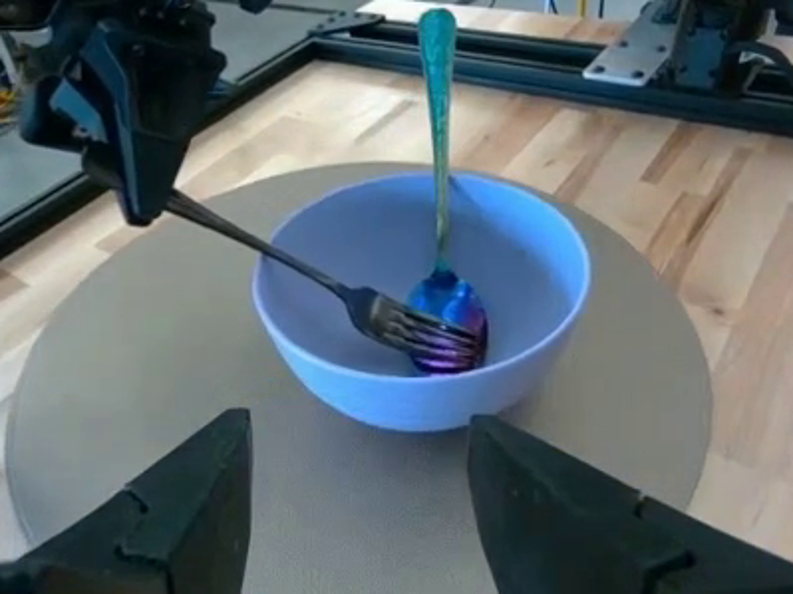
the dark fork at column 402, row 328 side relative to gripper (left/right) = right
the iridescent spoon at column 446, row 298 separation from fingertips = 9.1 in
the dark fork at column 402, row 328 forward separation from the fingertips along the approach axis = 7.7 in
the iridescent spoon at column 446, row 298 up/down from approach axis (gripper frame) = 1.7 in down
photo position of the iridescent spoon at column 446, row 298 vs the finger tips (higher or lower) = higher
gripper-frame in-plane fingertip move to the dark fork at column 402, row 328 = 1.4 in right, then 2.0 in down
